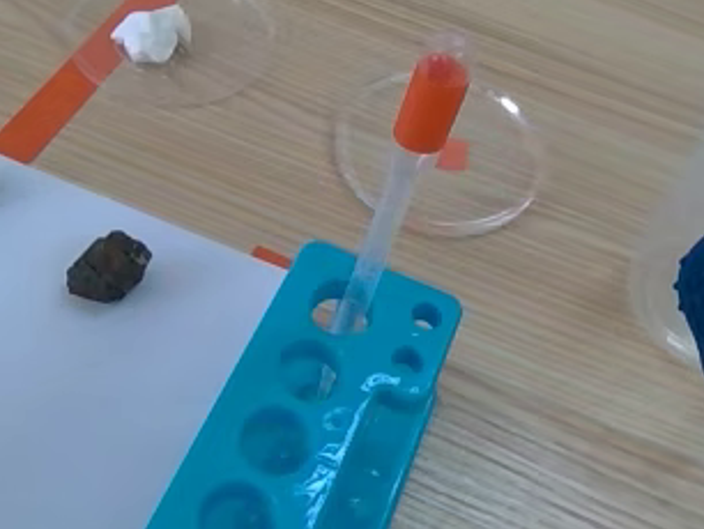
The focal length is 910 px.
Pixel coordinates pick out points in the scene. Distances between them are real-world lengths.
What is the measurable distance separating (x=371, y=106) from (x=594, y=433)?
0.17m

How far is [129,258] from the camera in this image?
1.060 ft

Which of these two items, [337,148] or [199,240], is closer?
[199,240]

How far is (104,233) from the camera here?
34.8cm

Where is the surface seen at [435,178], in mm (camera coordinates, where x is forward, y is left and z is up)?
(386, -36, 37)

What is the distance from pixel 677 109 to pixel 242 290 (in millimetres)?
239

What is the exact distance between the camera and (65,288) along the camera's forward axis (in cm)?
33.2

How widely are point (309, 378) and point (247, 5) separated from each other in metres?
0.25

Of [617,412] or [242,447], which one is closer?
[242,447]

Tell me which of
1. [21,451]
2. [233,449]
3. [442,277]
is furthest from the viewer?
[442,277]

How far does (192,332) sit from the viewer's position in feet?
1.08

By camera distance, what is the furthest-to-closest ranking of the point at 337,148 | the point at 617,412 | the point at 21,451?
the point at 337,148
the point at 617,412
the point at 21,451

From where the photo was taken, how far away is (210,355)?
1.062ft

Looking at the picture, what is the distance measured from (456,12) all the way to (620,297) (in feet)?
0.58

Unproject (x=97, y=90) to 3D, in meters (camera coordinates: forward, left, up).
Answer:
(0.391, 0.109, 0.075)

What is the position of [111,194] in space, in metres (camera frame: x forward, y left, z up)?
(0.360, 0.094, 0.028)

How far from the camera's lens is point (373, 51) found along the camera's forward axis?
429 millimetres

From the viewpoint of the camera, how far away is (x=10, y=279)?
331 millimetres

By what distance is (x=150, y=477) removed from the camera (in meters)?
0.30

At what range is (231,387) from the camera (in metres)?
0.24

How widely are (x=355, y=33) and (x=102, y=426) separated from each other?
0.23 meters

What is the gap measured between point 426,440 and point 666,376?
0.10m

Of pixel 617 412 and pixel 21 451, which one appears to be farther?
pixel 617 412
